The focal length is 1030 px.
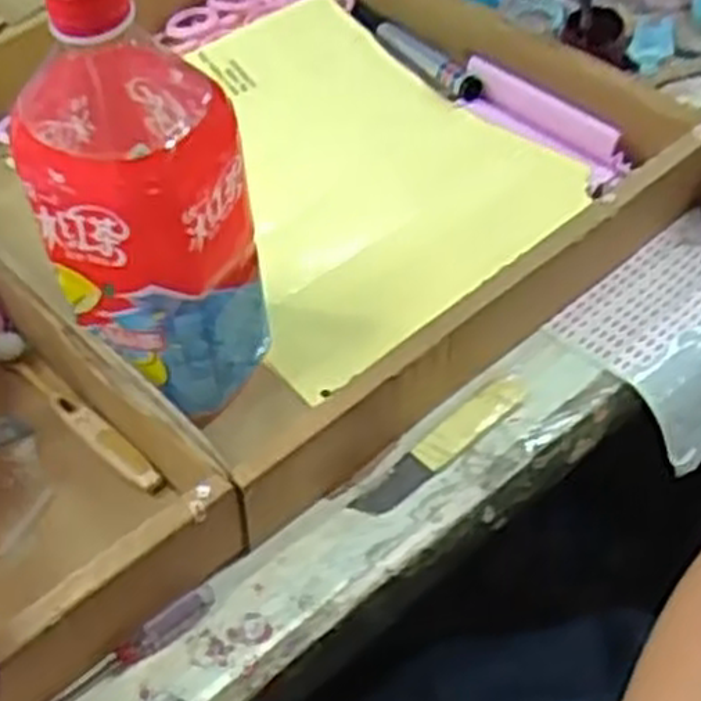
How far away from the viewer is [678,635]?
433 mm

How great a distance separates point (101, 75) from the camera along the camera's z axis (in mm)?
460

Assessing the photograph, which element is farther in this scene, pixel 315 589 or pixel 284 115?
pixel 284 115

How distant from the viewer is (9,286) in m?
0.524

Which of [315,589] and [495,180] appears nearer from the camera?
[315,589]

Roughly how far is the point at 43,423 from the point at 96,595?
0.455 feet

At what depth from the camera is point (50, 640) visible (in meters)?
0.394

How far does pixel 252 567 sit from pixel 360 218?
23.2cm

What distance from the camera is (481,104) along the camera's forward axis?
674 mm

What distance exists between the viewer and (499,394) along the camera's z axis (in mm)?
538

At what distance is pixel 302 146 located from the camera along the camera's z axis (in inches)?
25.55

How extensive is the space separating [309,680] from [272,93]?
0.384 meters

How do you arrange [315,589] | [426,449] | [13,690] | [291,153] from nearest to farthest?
[13,690] < [315,589] < [426,449] < [291,153]

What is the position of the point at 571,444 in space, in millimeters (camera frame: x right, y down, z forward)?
(110, 49, 530)

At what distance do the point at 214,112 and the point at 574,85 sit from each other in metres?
0.291

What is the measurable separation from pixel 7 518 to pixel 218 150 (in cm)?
20.5

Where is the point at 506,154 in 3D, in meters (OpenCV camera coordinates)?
(0.091, -0.115, 0.647)

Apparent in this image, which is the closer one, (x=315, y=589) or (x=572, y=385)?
(x=315, y=589)

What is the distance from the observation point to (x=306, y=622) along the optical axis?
0.455 metres

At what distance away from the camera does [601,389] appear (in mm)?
543

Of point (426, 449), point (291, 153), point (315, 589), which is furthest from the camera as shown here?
point (291, 153)

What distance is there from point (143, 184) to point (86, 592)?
0.540ft

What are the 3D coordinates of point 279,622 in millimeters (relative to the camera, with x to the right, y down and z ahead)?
(-32, 124, 455)
